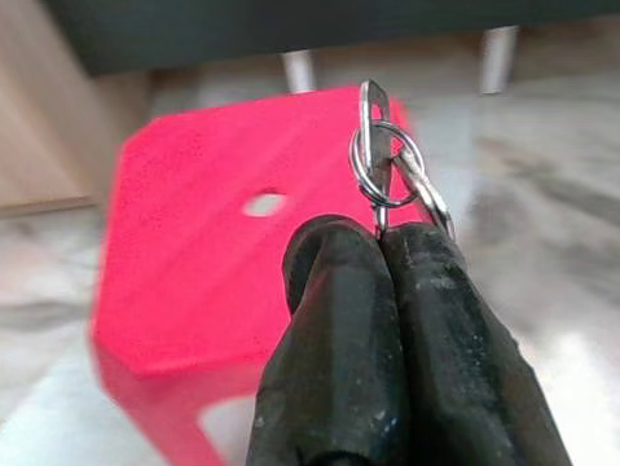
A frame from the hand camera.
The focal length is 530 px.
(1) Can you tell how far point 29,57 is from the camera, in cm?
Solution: 77.2 centimetres
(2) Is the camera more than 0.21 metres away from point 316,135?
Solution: yep
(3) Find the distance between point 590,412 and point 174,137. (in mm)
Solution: 630 millimetres
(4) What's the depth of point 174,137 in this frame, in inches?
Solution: 18.4 inches
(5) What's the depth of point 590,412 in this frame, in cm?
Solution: 67.7 centimetres
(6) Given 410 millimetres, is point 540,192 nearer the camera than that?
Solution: nope
